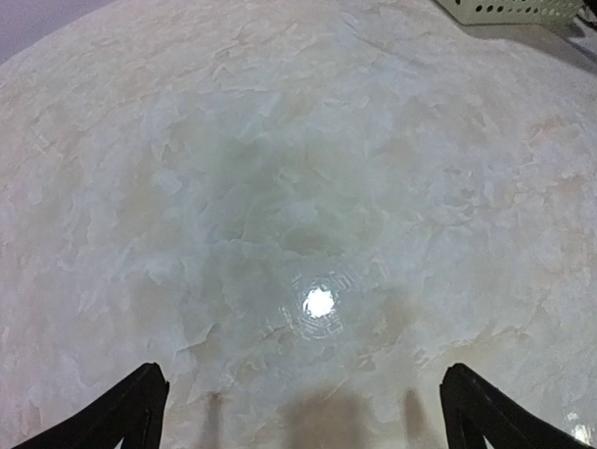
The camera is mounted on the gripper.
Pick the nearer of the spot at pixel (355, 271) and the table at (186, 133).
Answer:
spot at pixel (355, 271)
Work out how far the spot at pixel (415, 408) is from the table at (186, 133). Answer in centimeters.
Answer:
22.1
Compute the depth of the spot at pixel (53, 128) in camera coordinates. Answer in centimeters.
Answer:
24.0
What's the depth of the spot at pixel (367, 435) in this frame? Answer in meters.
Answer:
0.140
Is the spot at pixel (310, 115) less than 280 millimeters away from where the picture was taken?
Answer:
yes
